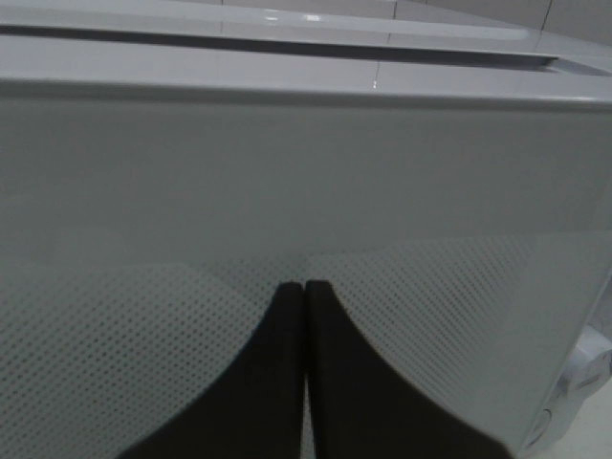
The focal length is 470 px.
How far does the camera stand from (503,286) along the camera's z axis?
0.16 metres

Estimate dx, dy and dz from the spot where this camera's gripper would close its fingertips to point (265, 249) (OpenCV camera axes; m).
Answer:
(-0.010, -0.021, 0.001)

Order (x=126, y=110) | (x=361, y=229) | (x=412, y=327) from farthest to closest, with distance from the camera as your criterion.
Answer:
1. (x=412, y=327)
2. (x=361, y=229)
3. (x=126, y=110)

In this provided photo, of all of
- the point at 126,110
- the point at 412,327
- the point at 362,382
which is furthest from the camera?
the point at 412,327

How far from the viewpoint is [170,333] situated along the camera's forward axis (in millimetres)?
124

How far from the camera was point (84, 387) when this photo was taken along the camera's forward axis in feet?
0.40

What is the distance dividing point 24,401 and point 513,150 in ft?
0.47

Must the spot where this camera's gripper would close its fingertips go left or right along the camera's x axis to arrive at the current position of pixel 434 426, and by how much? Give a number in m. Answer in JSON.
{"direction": "right", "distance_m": 0.017}

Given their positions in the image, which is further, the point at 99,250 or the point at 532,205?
the point at 532,205

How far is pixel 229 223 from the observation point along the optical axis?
0.12 m

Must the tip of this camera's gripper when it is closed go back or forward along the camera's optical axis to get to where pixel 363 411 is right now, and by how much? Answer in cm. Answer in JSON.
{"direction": "back", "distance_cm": 5.4}

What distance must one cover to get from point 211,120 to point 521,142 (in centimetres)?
8.3

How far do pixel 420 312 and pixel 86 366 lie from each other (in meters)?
0.10

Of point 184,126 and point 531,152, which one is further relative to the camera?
point 531,152

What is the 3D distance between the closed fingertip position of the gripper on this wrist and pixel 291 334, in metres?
0.03

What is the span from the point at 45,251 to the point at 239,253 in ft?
0.14

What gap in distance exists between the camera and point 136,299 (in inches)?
4.61

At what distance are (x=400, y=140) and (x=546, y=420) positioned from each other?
9.76 inches

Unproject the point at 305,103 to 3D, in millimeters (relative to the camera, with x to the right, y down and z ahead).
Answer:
(0, -24, 107)

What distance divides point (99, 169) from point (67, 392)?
0.202 ft

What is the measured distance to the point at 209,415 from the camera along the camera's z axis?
67 mm

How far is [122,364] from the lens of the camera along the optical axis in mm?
124

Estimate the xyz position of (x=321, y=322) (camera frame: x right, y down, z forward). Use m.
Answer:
(0.004, 0.023, 0.095)

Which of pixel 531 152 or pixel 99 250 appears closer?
pixel 99 250

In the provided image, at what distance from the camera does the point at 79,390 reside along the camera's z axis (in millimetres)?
123

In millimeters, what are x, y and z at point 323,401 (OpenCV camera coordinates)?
(3, 29, 71)

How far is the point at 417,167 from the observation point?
0.405 feet
